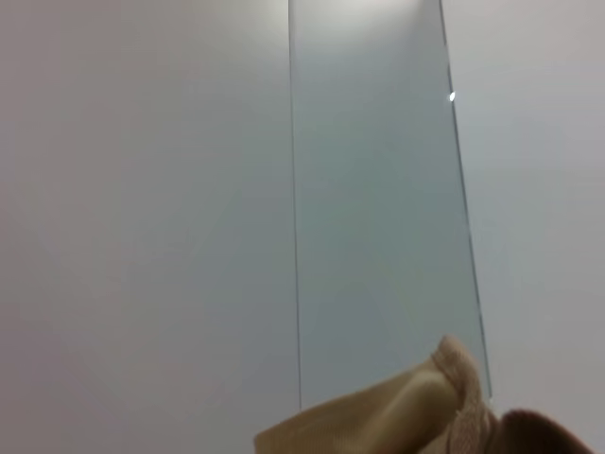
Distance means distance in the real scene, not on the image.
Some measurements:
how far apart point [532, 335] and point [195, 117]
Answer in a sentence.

The distance separating point [532, 335] and point [195, 117] is roughly 58.5cm.

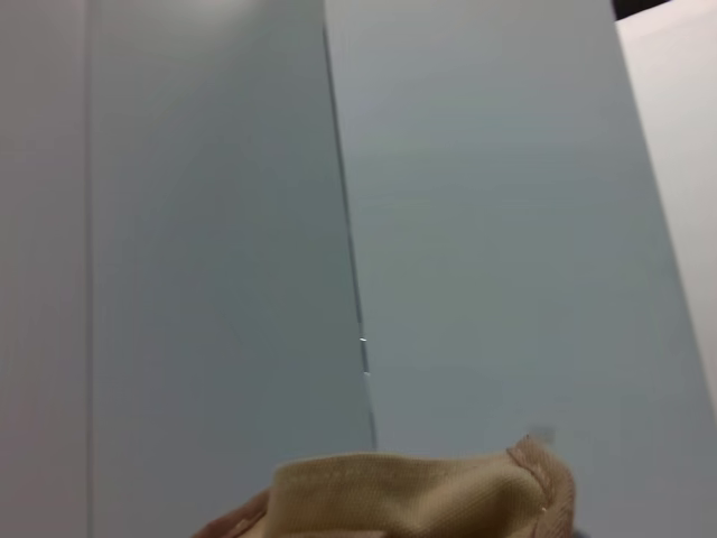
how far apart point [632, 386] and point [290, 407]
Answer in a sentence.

The distance separating point [632, 386] and point [290, 407] is roughly 40.0cm.

